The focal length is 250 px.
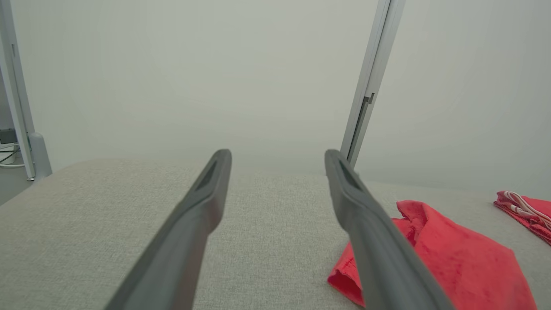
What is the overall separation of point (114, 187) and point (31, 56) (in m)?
0.632

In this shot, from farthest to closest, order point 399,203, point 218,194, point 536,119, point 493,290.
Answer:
point 536,119 > point 399,203 > point 493,290 > point 218,194

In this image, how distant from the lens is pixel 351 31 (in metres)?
0.629

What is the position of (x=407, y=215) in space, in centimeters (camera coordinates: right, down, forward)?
(17.1, 7.9, 31.6)

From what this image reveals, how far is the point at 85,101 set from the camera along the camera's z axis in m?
0.738

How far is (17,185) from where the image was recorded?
895 millimetres

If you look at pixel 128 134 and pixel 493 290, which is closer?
pixel 493 290

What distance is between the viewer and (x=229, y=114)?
29.22 inches

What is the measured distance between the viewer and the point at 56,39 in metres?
0.662

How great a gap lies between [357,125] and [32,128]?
1043 millimetres

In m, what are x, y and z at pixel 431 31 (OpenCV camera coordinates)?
(0.425, -0.336, 0.622)

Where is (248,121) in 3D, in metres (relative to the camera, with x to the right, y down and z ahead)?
(-0.081, -0.102, 0.749)

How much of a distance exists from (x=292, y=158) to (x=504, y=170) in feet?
2.418

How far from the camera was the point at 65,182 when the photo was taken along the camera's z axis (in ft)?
1.333

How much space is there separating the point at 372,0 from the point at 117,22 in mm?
680

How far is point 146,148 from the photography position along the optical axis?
31.51 inches

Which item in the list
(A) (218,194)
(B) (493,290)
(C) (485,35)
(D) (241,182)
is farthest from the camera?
(C) (485,35)

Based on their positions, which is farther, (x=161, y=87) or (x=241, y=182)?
(x=161, y=87)

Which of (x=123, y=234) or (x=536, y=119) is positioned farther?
(x=536, y=119)

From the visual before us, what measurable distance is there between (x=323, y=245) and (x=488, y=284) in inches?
6.71

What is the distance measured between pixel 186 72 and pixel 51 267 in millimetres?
558

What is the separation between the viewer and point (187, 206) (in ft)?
0.255

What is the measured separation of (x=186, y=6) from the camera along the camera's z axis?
0.617 m
